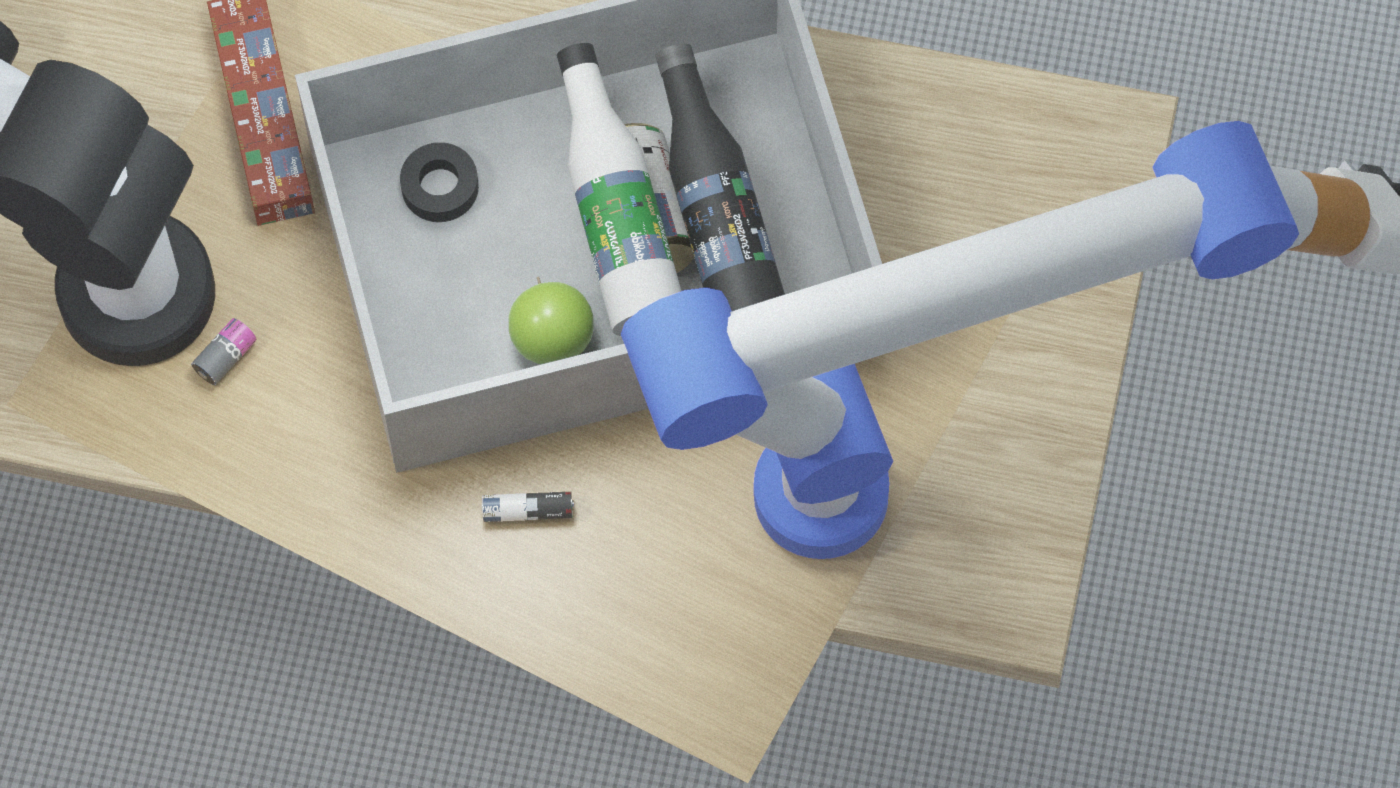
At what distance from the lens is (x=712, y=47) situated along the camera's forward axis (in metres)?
3.714

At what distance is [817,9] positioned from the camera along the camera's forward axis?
4.530m

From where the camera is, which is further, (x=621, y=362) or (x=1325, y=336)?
(x=1325, y=336)

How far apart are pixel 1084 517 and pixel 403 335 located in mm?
559

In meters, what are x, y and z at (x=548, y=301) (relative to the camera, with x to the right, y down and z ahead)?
(-0.118, -0.072, 3.558)

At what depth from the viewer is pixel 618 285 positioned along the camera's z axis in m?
3.505

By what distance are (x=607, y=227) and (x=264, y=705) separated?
2.993 ft

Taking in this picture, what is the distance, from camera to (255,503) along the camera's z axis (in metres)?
3.570

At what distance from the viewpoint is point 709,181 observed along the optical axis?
355.8cm

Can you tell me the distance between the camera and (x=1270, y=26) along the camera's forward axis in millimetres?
4516

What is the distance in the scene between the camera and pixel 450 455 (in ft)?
11.733

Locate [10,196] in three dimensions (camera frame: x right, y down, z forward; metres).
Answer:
(-0.515, -0.148, 3.400)

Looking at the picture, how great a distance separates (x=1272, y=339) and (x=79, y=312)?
130.6 cm

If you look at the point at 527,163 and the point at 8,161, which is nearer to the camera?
the point at 8,161

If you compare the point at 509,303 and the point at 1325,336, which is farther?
the point at 1325,336

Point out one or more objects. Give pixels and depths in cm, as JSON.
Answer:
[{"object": "bottle", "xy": [715, 190], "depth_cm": 355.6}]

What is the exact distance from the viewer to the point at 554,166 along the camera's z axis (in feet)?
12.065

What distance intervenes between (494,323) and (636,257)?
0.172m
